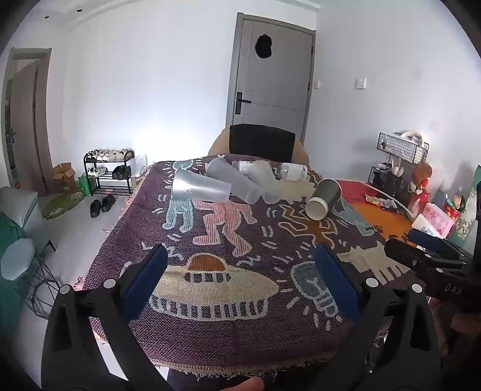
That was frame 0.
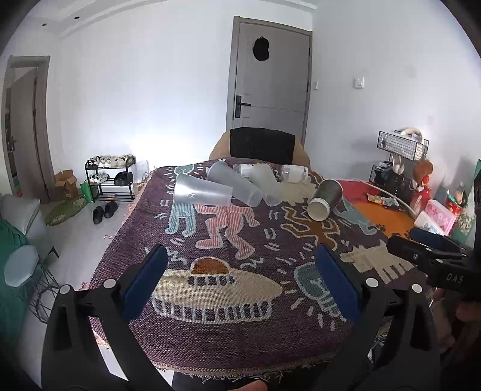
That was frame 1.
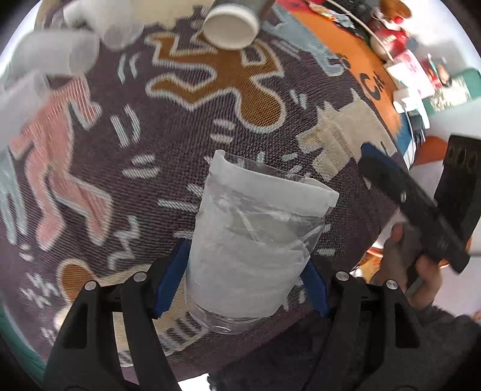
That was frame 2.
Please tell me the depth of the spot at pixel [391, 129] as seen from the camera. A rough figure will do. 1 ft
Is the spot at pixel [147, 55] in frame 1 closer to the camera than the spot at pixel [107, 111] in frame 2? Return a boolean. false
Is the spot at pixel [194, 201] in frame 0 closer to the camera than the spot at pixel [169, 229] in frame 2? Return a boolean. false
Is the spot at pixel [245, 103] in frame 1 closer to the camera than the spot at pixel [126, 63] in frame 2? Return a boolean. false
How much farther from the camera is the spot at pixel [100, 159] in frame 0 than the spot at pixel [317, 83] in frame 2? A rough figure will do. 5 ft
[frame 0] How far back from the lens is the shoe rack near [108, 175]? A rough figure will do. 6 ft
